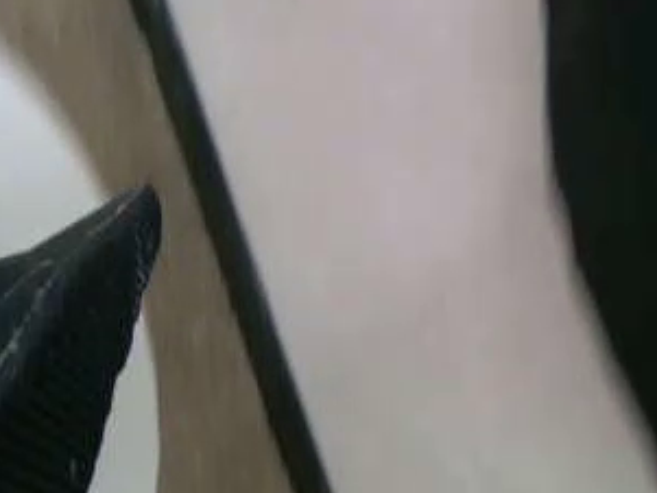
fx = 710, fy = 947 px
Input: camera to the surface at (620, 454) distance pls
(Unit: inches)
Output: The depth is 10.0 in.
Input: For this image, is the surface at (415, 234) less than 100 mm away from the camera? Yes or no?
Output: No.
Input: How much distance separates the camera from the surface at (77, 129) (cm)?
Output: About 53.7 cm.
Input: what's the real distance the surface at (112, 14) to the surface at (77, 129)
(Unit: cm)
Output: That's roughly 7.7 cm.
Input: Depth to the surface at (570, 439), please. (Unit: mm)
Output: Depth: 273 mm.
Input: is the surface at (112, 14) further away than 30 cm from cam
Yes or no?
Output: Yes.
